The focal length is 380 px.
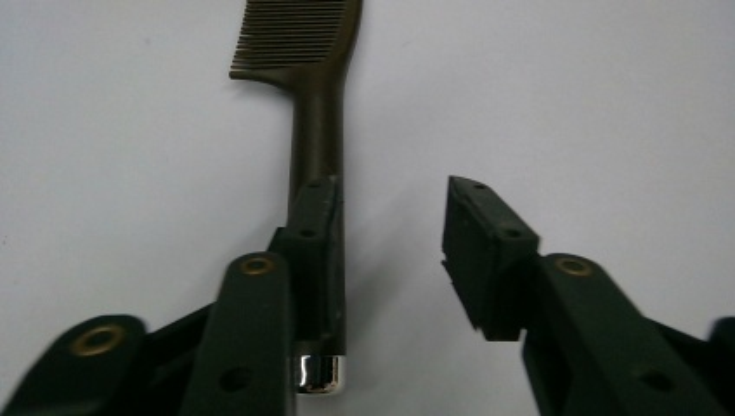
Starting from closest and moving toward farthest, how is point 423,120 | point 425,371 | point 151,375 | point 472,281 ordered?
point 151,375, point 472,281, point 425,371, point 423,120

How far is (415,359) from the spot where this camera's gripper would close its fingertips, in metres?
0.049

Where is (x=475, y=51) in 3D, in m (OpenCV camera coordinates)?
(0.048, -0.070, 0.167)

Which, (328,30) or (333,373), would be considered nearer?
(333,373)

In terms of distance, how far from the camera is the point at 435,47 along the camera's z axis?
166 millimetres

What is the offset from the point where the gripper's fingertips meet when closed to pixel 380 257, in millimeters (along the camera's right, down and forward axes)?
(-5, 15, 21)

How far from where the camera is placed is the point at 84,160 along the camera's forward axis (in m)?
0.136

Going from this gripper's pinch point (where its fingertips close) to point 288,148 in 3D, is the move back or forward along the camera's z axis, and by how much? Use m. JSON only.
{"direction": "forward", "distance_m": 0.032}

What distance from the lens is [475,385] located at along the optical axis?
4.75 inches

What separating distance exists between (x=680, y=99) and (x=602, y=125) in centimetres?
4.3

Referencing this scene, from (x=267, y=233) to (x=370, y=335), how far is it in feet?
0.163

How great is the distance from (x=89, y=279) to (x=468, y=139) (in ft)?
0.475

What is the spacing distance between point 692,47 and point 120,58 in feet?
0.841

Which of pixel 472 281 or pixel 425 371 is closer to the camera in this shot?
pixel 472 281

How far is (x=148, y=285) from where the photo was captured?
0.405 ft

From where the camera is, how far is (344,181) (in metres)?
0.141

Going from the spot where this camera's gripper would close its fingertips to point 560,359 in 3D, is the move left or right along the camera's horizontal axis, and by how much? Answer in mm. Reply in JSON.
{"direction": "right", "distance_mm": 25}

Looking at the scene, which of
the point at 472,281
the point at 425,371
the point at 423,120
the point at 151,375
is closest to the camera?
the point at 151,375

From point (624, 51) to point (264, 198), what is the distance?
176mm

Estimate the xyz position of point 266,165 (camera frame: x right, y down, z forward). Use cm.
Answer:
(-3.8, -1.6, 14.1)

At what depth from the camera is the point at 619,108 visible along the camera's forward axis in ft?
0.533

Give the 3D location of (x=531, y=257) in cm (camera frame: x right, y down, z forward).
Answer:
(3.4, 1.0, 7.7)

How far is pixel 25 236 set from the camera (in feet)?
0.412

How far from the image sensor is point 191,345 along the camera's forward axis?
0.066m

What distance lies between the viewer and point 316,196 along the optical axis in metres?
0.092

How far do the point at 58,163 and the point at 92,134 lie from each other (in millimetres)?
15
